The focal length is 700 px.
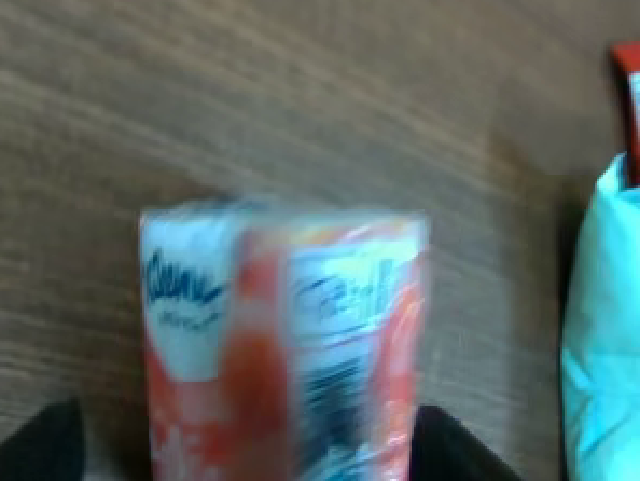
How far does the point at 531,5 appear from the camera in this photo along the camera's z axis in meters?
0.200

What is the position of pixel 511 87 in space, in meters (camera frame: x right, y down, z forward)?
(0.052, -0.043, 0.196)

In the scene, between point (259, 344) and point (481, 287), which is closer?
point (259, 344)

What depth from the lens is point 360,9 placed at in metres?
0.162

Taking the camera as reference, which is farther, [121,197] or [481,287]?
[481,287]

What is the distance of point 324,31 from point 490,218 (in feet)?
0.234

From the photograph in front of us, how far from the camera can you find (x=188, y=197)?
138 millimetres

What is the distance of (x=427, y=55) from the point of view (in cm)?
17.6

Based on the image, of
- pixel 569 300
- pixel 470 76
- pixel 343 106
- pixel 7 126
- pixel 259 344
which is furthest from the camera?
pixel 569 300

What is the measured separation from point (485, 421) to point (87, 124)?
0.434 feet

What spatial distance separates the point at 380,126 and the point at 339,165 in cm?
1.6

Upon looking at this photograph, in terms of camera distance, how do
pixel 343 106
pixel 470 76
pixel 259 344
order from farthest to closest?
1. pixel 470 76
2. pixel 343 106
3. pixel 259 344

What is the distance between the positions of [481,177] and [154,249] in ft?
0.384

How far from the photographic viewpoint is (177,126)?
13.5cm

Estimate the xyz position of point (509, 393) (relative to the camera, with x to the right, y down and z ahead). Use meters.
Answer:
(0.051, 0.041, 0.202)

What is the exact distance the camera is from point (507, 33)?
7.66 inches

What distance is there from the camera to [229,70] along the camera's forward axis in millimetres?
141

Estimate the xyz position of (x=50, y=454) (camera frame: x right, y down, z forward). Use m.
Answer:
(-0.031, 0.024, 0.078)

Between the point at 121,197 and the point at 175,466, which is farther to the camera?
the point at 121,197

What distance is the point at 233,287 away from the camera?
0.294 feet

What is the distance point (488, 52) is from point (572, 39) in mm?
39

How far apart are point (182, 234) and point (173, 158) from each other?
4.6 cm

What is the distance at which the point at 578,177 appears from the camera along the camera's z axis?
217mm
